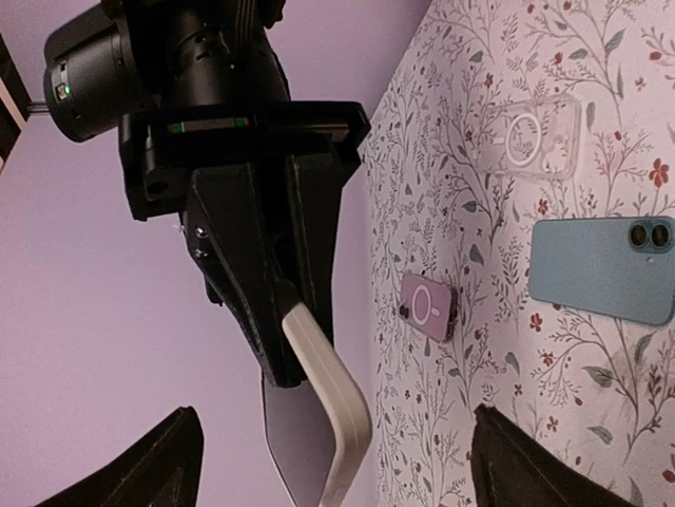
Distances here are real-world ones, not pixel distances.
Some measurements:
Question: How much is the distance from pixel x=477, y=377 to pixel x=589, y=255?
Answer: roughly 193 millimetres

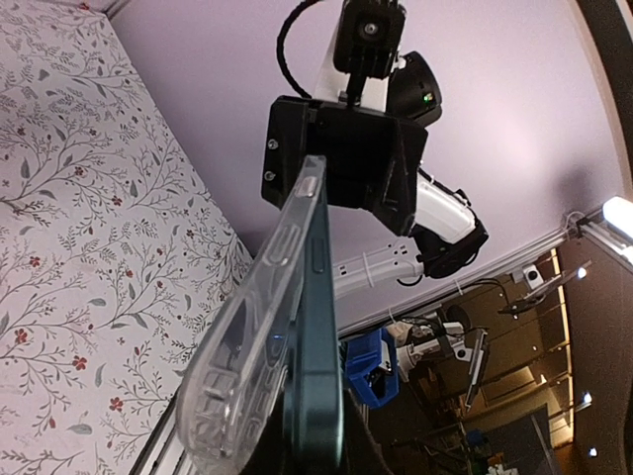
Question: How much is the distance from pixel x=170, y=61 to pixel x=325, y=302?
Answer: roughly 772 millimetres

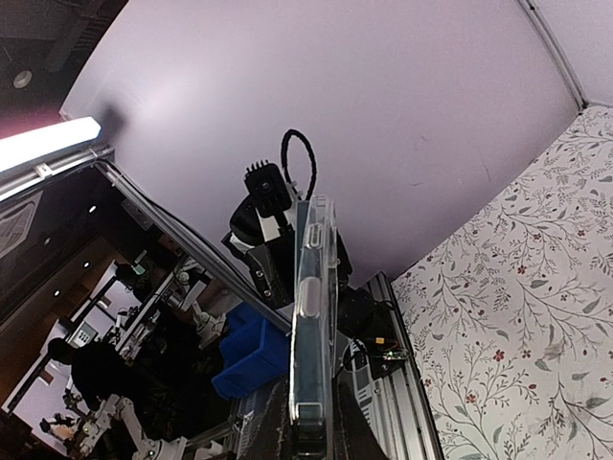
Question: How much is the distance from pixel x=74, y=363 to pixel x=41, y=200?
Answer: roughly 2171 millimetres

